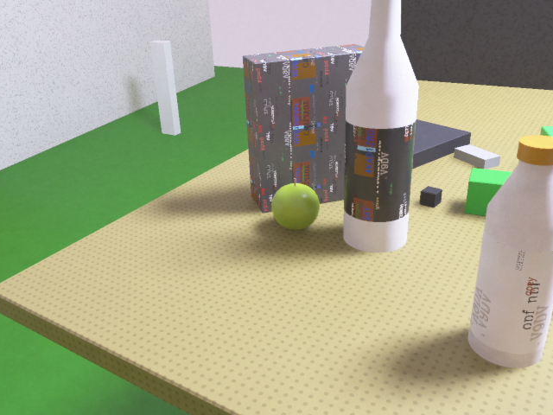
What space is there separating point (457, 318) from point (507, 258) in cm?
11.8

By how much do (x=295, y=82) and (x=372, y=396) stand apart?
394 millimetres

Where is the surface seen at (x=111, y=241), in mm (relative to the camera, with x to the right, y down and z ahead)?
(-212, 44, 677)

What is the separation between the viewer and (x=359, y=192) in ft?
1.994

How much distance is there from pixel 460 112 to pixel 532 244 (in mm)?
778

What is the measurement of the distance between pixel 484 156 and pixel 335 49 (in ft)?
1.032

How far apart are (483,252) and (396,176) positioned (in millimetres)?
169

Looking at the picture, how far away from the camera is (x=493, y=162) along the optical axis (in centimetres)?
85.0

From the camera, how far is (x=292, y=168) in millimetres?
719

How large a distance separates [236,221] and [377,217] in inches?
7.77

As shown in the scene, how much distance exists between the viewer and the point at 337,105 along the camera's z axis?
70.2cm

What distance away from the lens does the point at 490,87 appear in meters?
1.302

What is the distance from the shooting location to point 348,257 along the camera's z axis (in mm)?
624

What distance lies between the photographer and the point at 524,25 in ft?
4.046

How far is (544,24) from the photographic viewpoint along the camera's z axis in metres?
1.212

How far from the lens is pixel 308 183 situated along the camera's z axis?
28.98 inches

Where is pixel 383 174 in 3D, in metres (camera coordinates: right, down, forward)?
(0.116, -0.036, 0.588)

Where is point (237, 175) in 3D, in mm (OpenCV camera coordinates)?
(-64, -51, 862)
